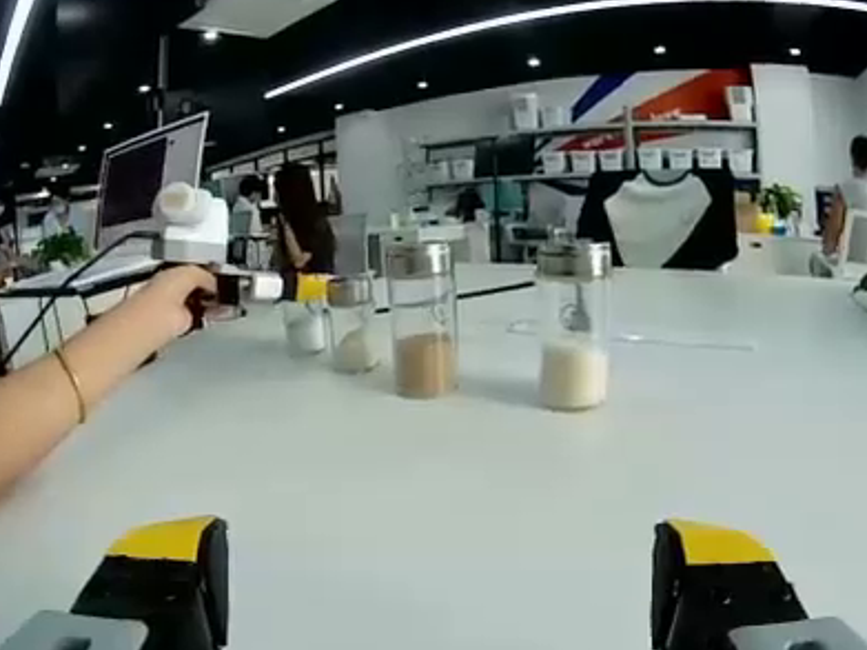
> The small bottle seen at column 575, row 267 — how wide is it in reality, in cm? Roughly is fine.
5 cm.
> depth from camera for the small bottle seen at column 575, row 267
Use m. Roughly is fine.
0.31 m.
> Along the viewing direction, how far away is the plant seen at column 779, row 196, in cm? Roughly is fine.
234 cm.
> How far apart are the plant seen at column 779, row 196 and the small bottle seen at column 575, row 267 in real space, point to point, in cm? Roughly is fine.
299 cm.
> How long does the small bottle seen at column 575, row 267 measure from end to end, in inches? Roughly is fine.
5 in.
